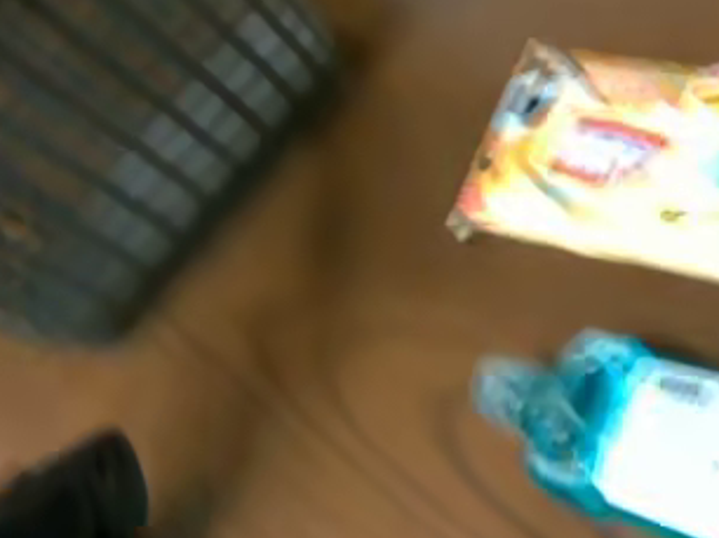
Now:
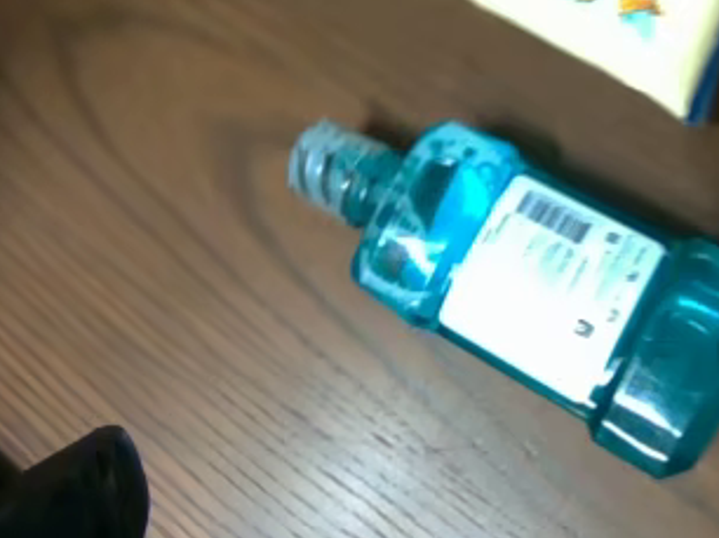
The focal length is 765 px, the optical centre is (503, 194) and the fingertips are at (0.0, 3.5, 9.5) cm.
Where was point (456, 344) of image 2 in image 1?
[624, 519]
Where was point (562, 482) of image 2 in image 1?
out of view
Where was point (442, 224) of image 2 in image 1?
[597, 416]
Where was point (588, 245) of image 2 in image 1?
[716, 407]
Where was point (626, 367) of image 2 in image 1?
out of view
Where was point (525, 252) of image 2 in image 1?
[663, 421]
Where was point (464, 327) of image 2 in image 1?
[624, 499]
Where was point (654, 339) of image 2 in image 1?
out of view
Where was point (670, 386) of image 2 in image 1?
out of view
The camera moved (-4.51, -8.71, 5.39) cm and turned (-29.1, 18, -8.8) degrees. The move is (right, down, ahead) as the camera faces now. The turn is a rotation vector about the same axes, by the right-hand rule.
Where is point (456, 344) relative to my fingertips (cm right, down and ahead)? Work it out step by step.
Same point in image 1: (624, 519)
Lens distortion: small
Corrected for the turn = (624, 519) rotated by (29.1, -18, 8.8) degrees = (359, 107)
Disparity in y = 107 − 344 = -237 px
Pixels from centre = 107 − 194 = -87 px
Depth = (focal length × move down − pixels from centre × move ahead) / disparity = (765 × (-8.71) − (-87) × 5.39) / (-237) = (-6663.15 − (-468.93)) / (-237) = -6194.22 / (-237) = 26.1 cm
Right of the camera = (x − centre x) × depth / focal length = (456 − 503) × 26.1 / 765 = -1.6 cm
Down from the camera = (y − centre y) × depth / focal length = (344 − 194) × 26.1 / 765 = 5.1 cm
Offset = (right, down, depth) − fingertips = (-1.6, 5.1, 26.1) − (0.0, 3.5, 9.5) = (-1.6, 1.6, 16.6) cm
Between the fingers? no
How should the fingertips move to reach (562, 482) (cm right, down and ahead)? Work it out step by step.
Same point in image 1: out of view, so can't triangulate
Estimated depth ≈ 26.8 cm
Right of the camera = (x − centre x) × depth / focal length = (562 − 503) × 26.8 / 765 = 2.1 cm
Down from the camera = (y − centre y) × depth / focal length = (482 − 194) × 26.8 / 765 = 10.1 cm
Offset = (right, down, depth) − fingertips = (2.1, 10.1, 26.8) − (0.0, 3.5, 9.5) = (2.1, 6.6, 17.3) cm
Between the fingers? no
